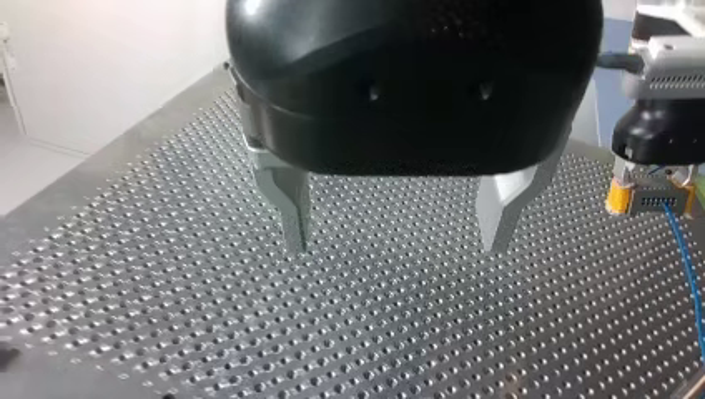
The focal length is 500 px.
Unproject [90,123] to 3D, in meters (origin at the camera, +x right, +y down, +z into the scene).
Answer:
(-0.902, -0.308, 1.711)

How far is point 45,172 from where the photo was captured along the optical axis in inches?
67.17

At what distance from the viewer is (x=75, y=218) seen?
1.713 feet

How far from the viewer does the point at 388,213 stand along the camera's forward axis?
24.31 inches

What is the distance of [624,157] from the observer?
421 mm

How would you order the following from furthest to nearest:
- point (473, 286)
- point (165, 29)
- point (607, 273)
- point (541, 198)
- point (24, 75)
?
point (24, 75) → point (165, 29) → point (541, 198) → point (607, 273) → point (473, 286)

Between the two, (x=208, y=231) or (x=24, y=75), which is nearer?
(x=208, y=231)

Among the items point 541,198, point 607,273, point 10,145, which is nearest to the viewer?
point 607,273

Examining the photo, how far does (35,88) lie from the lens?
1682 millimetres

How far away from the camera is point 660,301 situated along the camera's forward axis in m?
0.560

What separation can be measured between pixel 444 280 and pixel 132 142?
43.5cm

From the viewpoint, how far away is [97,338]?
1.357ft

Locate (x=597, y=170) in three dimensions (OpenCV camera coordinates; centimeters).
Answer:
(37.8, -7.1, 80.0)

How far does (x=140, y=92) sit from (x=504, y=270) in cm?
141.9

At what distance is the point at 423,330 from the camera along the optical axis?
0.472 m

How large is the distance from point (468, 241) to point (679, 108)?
26.9 centimetres

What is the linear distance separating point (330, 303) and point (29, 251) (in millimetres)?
286

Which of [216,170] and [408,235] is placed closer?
[408,235]

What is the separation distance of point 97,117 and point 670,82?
1755 millimetres

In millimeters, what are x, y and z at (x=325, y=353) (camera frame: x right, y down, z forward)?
(-28, 119, 434)

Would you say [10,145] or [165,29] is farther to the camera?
[10,145]

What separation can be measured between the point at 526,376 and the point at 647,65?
0.272 metres

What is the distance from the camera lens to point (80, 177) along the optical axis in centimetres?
57.9
